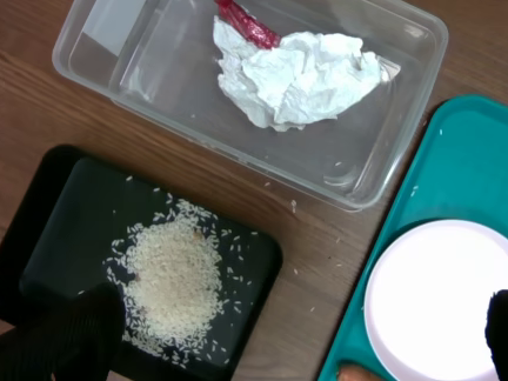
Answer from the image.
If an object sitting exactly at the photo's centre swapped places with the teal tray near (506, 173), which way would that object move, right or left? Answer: right
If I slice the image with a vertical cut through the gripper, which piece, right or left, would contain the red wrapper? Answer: left
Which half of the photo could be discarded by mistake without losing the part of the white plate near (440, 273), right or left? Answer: left
